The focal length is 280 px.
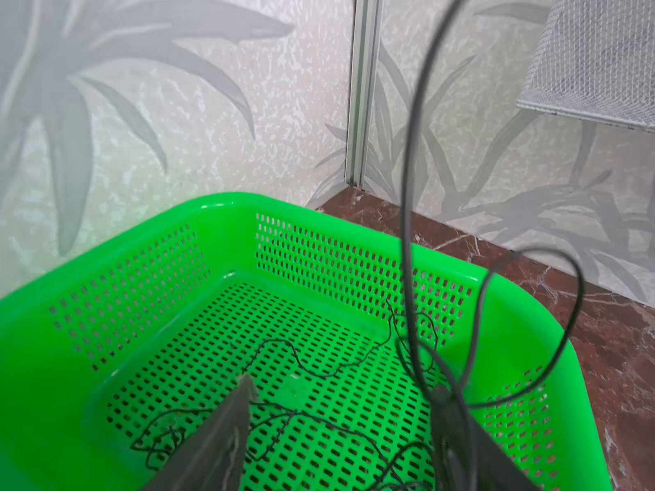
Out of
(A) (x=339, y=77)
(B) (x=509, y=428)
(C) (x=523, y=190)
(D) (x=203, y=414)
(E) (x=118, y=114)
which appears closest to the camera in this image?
(B) (x=509, y=428)

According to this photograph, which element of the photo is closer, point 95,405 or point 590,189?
point 95,405

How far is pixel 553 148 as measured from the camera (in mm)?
392

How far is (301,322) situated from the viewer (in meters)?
0.31

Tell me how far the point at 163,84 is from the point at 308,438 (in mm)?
335

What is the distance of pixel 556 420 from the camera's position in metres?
0.16

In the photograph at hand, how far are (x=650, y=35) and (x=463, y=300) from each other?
27.8 centimetres

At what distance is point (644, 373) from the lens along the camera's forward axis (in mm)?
276

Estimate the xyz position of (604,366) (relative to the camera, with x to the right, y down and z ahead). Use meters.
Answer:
(0.299, 0.122, 0.282)

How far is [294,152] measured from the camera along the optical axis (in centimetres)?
46.4

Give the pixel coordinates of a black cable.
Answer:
(407, 170)

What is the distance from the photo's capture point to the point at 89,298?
0.24 metres

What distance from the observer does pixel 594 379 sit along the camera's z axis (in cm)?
27.3

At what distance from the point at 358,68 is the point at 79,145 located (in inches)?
16.32

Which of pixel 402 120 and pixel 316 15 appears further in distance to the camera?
pixel 402 120

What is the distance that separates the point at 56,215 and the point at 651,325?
2.137ft

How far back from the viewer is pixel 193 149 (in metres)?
0.33

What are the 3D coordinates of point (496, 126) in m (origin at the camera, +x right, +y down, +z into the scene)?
(0.268, -0.176, 0.422)
